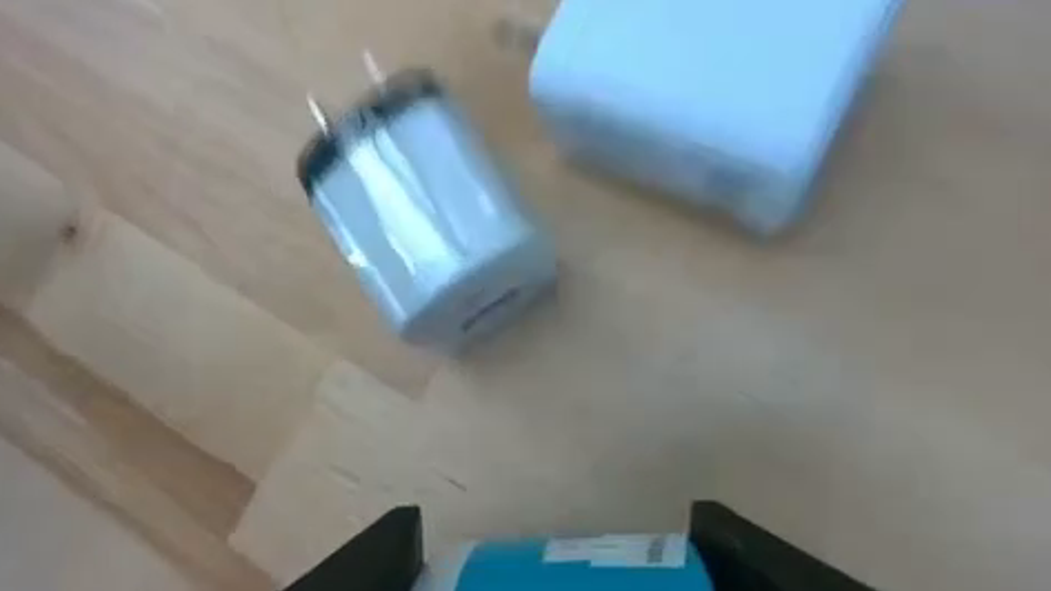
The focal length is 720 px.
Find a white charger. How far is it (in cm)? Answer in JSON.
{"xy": [694, 89], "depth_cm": 9.7}
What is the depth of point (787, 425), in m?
0.11
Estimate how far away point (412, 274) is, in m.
0.10
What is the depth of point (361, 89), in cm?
14.2
